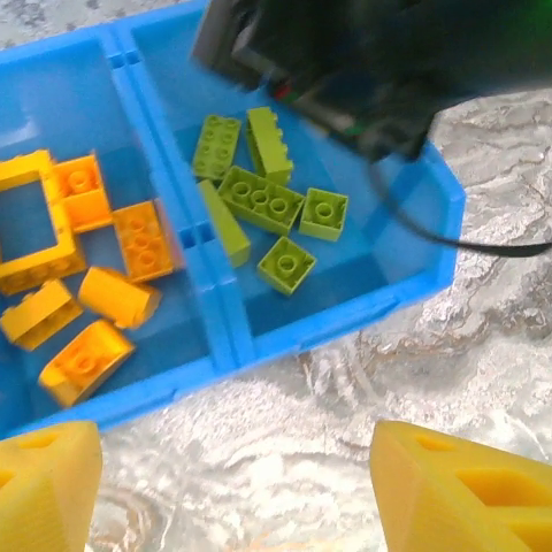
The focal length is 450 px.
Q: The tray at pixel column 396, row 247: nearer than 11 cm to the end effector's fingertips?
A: No.
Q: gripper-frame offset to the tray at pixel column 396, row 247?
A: Right 11.7 cm, down 5.0 cm and forward 23.7 cm.
